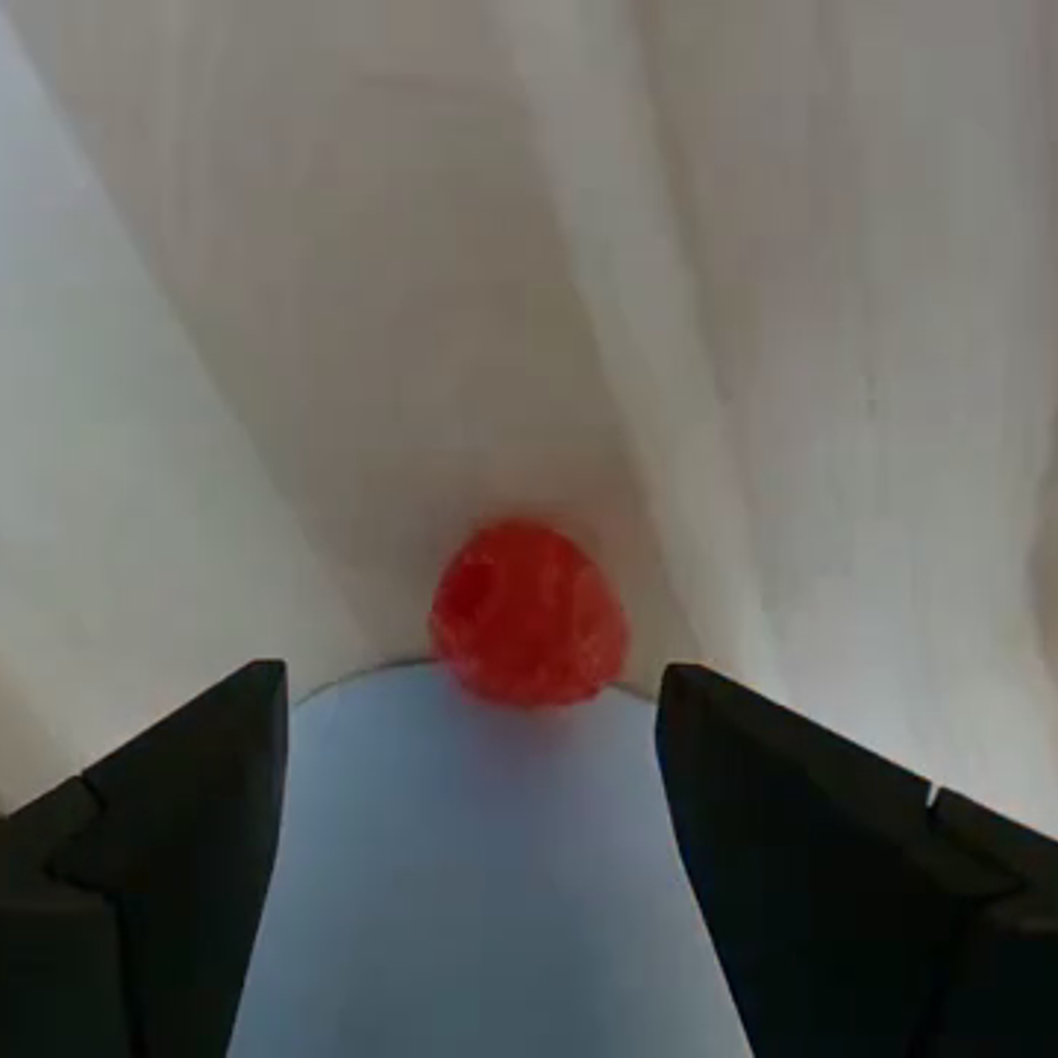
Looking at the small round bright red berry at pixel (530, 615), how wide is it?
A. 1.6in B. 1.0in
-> B. 1.0in
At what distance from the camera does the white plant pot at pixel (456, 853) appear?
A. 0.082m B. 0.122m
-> B. 0.122m
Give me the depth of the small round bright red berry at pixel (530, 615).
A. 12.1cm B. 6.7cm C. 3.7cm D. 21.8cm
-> A. 12.1cm
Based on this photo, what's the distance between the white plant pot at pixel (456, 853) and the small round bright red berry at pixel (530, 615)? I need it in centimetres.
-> 3.2cm.
